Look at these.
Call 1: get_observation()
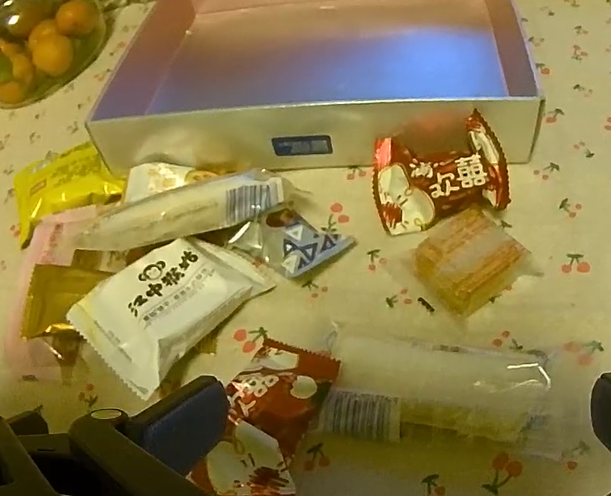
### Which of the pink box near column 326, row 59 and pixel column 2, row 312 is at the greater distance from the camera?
the pink box near column 326, row 59

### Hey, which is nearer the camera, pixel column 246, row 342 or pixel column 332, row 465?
pixel column 332, row 465

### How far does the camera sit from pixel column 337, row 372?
8.4 inches

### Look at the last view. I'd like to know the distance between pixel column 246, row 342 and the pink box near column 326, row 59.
8.5 inches

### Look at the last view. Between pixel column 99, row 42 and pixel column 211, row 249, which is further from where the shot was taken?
pixel column 99, row 42

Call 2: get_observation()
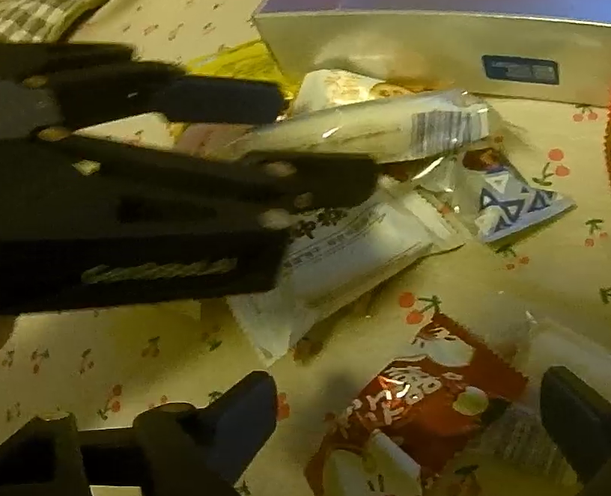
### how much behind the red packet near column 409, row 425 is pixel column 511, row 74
2.3 inches

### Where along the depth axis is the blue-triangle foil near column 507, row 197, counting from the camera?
7.4 inches

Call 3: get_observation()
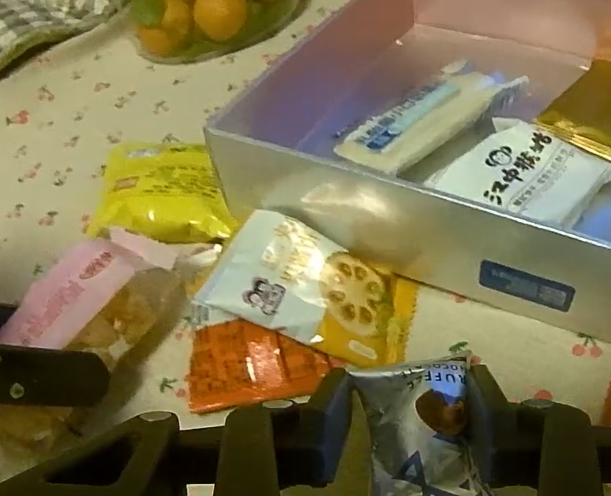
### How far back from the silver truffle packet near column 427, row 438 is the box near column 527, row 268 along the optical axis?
1.8 inches

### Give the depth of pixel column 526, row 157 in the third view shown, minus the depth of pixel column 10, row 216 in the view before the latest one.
4.2 inches

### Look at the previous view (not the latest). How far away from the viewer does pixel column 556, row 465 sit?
5.7 inches

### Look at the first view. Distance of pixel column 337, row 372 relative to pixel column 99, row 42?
15.6 inches

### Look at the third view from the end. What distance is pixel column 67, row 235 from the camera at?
11.6 inches

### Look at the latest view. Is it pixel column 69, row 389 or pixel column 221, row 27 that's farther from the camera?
pixel column 221, row 27

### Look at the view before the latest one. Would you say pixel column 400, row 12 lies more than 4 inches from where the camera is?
yes

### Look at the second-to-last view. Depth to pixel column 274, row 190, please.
5.5 inches

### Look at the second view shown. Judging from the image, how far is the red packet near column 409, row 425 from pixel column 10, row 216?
4.7 inches

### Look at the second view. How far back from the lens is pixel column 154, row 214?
4.7 inches

